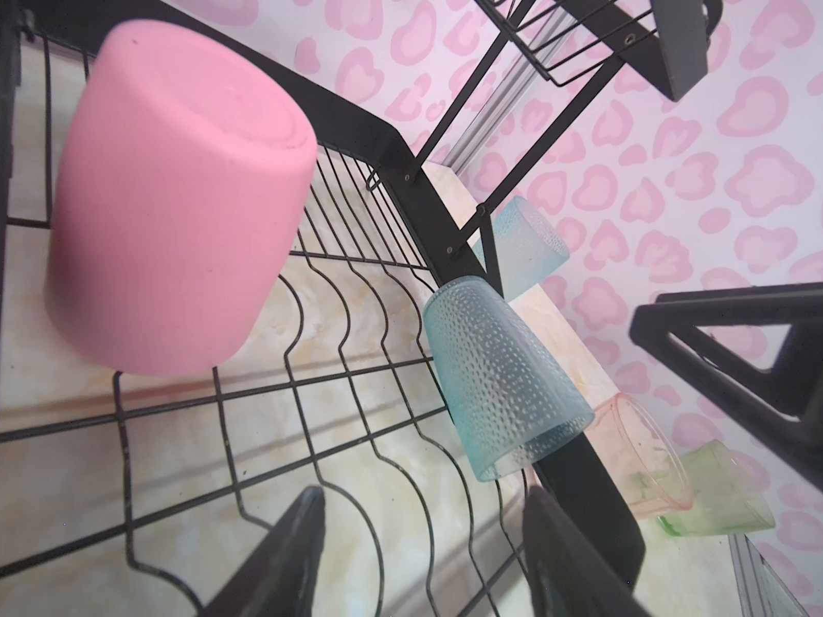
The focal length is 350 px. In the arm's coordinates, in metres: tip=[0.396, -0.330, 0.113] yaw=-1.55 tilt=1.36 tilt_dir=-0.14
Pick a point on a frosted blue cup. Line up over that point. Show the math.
Frosted blue cup: at (518, 405)
Going straight down, the gripper lands at: (275, 586)
Gap right in the image ≈ 0.085 m
Gap up in the image ≈ 0.072 m
Image right, in the arm's axes = (cos(yaw), sin(yaw)) = (cos(-1.55), sin(-1.55)) = (0.021, -1.000)
Image up, in the arm's axes = (-sin(yaw), cos(yaw)) = (1.000, 0.021)
Move = gap right × image right + gap up × image up = 0.085 × (0.021, -1.000) + 0.072 × (1.000, 0.021) = (0.074, -0.083) m
Goal = tip + move = (0.396, -0.330) + (0.074, -0.083) = (0.470, -0.413) m
Length of the move = √(0.074² + (-0.083)²) = 0.111 m
Lined up before the move (within 0.02 m)? 0.111 ≥ 0.02, so no
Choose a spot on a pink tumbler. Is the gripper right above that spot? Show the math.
Pink tumbler: at (189, 159)
Going straight down, the gripper lands at: (275, 586)
Gap right in the image ≈ -0.088 m
Gap up in the image ≈ 0.057 m
Image right, in the arm's axes = (cos(yaw), sin(yaw)) = (cos(-1.55), sin(-1.55)) = (0.021, -1.000)
Image up, in the arm's axes = (-sin(yaw), cos(yaw)) = (1.000, 0.021)
Move = gap right × image right + gap up × image up = -0.088 × (0.021, -1.000) + 0.057 × (1.000, 0.021) = (0.055, 0.089) m
Goal = tip + move = (0.396, -0.330) + (0.055, 0.089) = (0.451, -0.241) m
Length of the move = √(0.055² + 0.089²) = 0.105 m
Lined up (within 0.02 m)? 0.105 ≥ 0.02, so no
